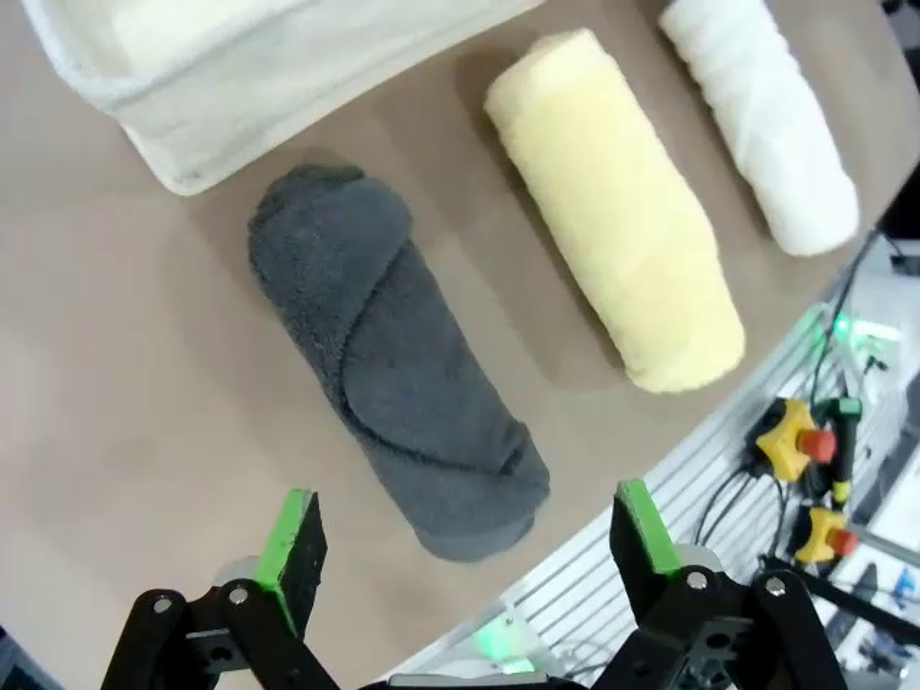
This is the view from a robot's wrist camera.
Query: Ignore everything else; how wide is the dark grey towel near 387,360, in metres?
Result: 0.069 metres.
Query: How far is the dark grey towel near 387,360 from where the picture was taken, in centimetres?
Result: 22.4 centimetres.
